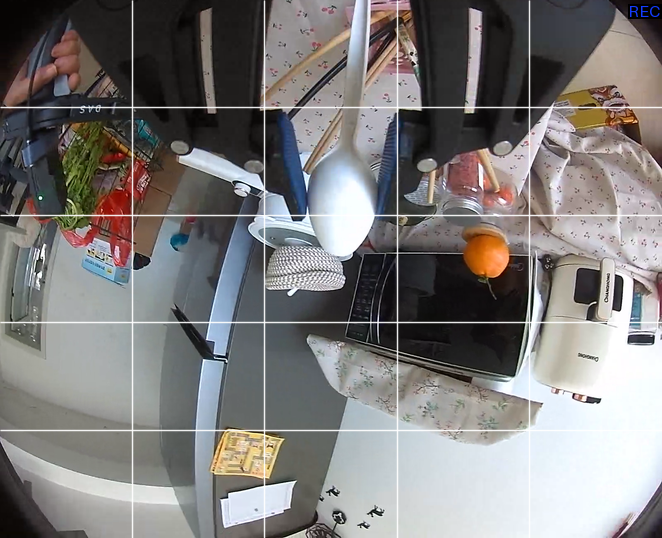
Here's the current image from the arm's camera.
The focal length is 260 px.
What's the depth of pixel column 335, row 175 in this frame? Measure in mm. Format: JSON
{"estimate_mm": 97}
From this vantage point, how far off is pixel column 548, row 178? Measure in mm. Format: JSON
{"estimate_mm": 368}
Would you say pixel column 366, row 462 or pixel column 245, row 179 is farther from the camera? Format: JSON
{"estimate": "pixel column 366, row 462"}
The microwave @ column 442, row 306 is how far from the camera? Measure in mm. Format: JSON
{"estimate_mm": 517}
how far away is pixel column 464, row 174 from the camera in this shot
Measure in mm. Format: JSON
{"estimate_mm": 306}
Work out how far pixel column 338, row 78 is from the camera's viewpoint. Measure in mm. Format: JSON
{"estimate_mm": 284}
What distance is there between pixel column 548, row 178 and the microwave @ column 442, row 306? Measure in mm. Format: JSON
{"estimate_mm": 373}
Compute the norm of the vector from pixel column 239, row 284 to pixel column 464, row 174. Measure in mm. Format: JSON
{"estimate_mm": 584}
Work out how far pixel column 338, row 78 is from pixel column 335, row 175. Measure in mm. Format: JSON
{"estimate_mm": 307}
